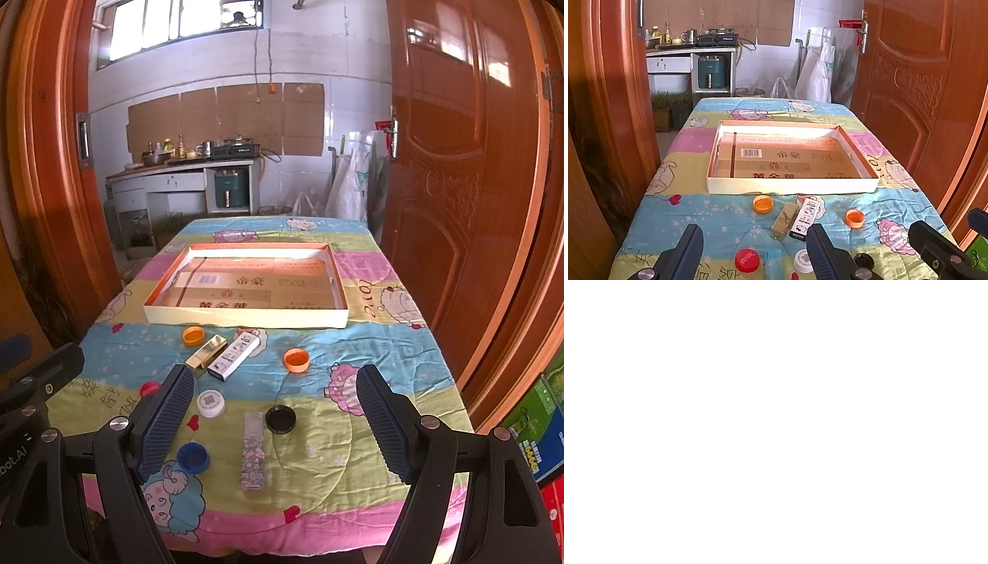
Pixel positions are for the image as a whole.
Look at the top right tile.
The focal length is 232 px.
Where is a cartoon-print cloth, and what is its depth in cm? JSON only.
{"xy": [720, 218], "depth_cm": 32.9}
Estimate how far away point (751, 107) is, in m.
0.723
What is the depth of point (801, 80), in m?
1.730
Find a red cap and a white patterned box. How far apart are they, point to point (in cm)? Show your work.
Red cap: at (747, 261), depth: about 26.1 cm
White patterned box: at (807, 217), depth: about 32.6 cm
Offset in the image plane: about 9.4 cm
Depth offset = 32.6 - 26.1 = 6.5 cm
Distance = sqrt(offset in the image plane^2 + depth offset^2) = sqrt(9.4^2 + 6.5^2) = 11.4 cm
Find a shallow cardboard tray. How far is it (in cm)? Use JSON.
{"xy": [792, 185], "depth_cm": 36.9}
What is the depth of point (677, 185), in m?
0.382
